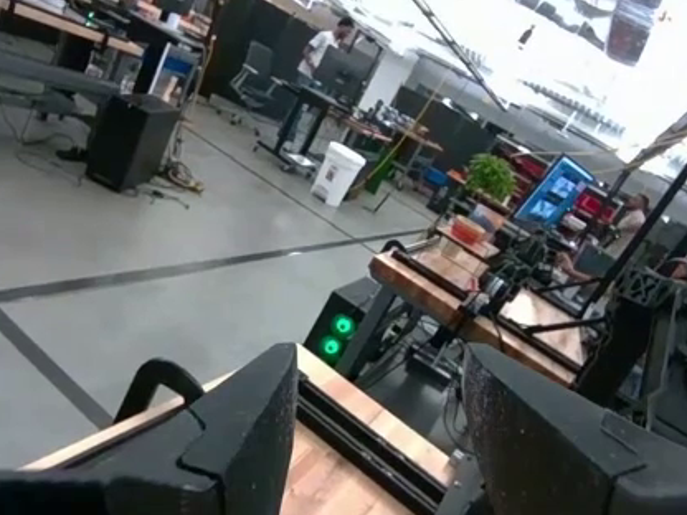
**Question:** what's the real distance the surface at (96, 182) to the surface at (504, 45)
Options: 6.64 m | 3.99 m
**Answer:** 3.99 m

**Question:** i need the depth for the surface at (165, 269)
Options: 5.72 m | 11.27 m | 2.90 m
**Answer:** 2.90 m

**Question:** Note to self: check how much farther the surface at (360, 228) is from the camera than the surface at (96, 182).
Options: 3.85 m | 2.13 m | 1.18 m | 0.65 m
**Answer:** 2.13 m

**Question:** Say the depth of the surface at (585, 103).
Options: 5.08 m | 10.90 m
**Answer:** 5.08 m

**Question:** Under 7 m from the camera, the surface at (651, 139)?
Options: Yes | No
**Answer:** Yes

